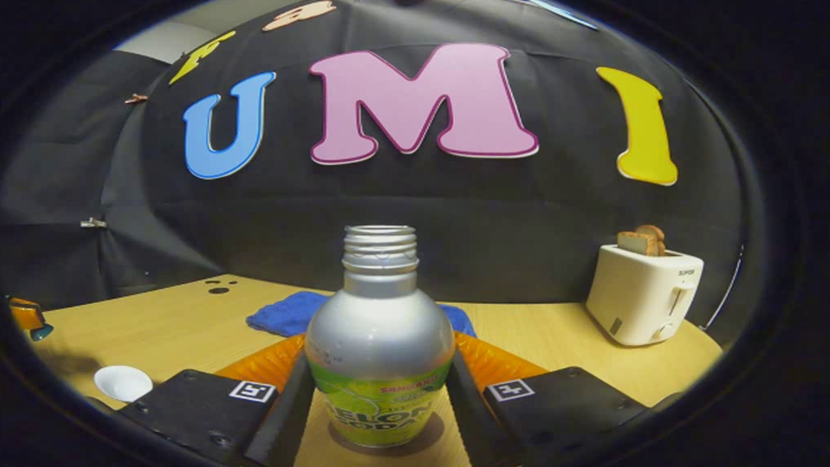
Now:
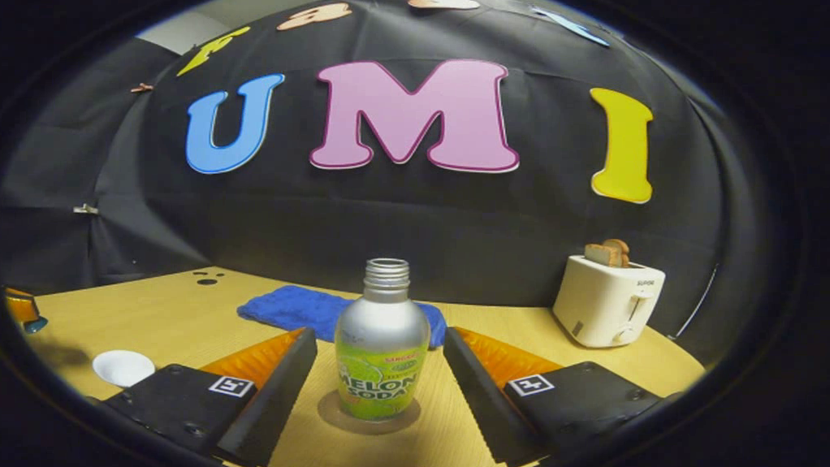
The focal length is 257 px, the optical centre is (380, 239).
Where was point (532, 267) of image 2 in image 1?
[561, 260]
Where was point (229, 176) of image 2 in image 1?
[230, 180]
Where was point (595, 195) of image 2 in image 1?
[623, 178]
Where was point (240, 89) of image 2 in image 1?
[233, 91]
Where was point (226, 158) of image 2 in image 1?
[225, 162]
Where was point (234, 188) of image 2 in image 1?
[237, 191]
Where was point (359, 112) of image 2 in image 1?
[358, 102]
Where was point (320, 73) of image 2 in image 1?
[312, 67]
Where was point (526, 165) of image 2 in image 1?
[546, 148]
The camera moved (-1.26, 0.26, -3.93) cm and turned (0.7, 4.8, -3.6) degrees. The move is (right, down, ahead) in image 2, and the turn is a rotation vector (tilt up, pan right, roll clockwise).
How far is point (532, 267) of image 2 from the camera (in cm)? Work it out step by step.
In image 1: (561, 260)
Lens distortion: too large to triangulate
Depth by eye: about 44.7 cm
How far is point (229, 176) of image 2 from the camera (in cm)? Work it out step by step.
In image 1: (230, 180)
Lens distortion: too large to triangulate
Depth by eye: about 50.6 cm
